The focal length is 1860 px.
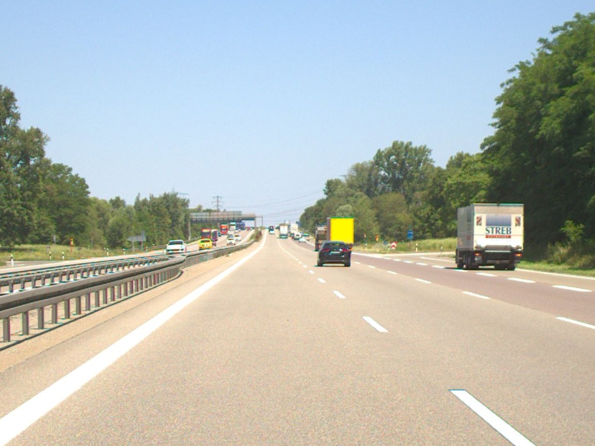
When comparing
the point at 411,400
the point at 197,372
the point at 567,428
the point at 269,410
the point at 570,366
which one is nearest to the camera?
the point at 567,428

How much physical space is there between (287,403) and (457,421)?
2.09m

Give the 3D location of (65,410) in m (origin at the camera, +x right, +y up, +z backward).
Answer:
(-2.03, -1.63, -16.24)

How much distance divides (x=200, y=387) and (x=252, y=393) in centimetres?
93

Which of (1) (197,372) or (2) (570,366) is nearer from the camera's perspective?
(1) (197,372)

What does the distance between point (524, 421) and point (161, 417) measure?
10.1 ft

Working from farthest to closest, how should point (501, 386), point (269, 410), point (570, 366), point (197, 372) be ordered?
1. point (570, 366)
2. point (197, 372)
3. point (501, 386)
4. point (269, 410)

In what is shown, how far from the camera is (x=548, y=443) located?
14045 mm

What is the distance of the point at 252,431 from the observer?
48.1ft

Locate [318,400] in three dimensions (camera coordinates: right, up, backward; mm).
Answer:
(199, -1658, -17449)

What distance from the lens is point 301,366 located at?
21.8 m

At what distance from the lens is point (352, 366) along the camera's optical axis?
2196 cm

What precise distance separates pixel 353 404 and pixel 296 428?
87.0 inches

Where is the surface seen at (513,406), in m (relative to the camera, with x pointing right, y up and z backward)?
(1.97, -1.66, -16.92)

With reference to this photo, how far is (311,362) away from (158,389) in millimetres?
4265

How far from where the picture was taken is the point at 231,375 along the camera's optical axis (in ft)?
67.1

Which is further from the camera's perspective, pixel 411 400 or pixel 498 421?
pixel 411 400

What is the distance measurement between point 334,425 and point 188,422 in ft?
3.95

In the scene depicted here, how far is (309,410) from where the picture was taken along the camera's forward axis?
1638cm

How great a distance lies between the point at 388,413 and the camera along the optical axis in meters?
16.0

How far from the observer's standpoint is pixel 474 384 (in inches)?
765

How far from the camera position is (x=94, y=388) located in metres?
18.5

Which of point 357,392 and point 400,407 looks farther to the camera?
point 357,392
